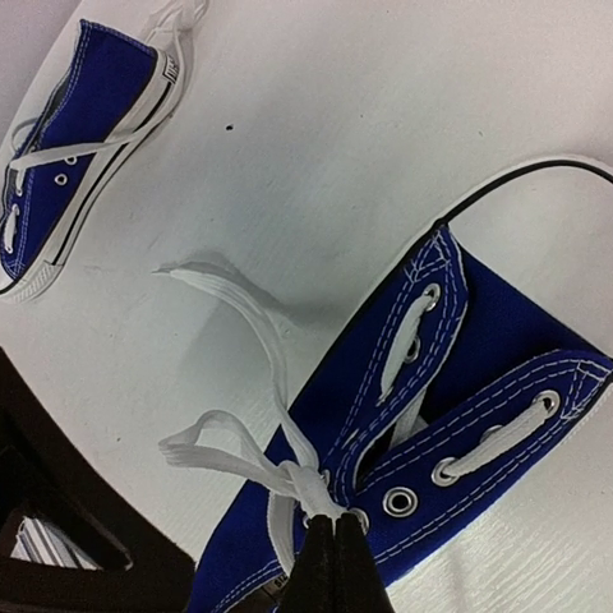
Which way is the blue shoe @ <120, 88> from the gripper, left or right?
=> left
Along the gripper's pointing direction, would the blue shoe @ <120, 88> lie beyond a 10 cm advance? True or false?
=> True.
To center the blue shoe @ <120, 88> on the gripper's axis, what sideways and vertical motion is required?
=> 13.7 cm left, 10.8 cm up.
